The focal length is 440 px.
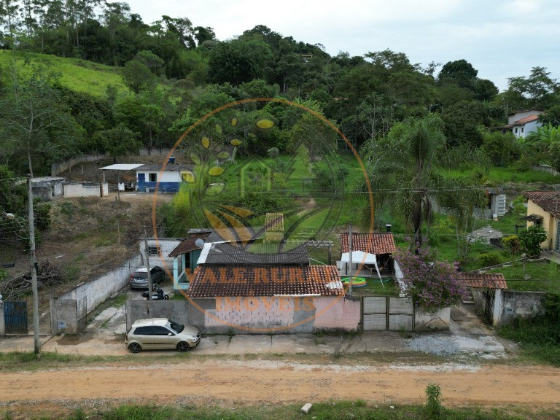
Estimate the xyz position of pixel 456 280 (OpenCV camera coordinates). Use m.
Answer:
(5.47, 2.19, 13.94)

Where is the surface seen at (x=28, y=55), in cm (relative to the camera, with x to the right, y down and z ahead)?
(-3258, -2010, 5531)

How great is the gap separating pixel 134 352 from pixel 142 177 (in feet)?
67.5

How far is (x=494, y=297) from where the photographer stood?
1474cm

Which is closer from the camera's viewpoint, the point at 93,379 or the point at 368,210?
the point at 93,379

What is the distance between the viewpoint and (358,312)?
1427 cm

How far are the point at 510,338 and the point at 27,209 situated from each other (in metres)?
22.4

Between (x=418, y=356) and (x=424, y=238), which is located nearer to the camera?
(x=418, y=356)

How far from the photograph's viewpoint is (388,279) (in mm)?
19064

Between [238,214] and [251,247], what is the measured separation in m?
2.16

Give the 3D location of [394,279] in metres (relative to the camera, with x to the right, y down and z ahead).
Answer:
(4.86, 2.96, 18.94)

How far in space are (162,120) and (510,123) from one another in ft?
125

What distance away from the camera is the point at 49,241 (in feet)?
76.6

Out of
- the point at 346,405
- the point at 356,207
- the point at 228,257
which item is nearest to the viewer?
the point at 346,405

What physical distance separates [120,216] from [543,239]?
21.9 metres

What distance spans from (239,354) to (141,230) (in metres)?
13.9

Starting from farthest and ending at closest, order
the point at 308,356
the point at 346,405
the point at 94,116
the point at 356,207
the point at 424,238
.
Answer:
the point at 94,116 → the point at 356,207 → the point at 424,238 → the point at 308,356 → the point at 346,405

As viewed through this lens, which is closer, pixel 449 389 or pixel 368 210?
pixel 449 389

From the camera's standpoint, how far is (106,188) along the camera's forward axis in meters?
29.9

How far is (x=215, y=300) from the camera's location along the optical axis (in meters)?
14.1

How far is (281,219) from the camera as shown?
18417 mm

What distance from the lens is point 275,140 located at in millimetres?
33432

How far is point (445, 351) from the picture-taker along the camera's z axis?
1311cm
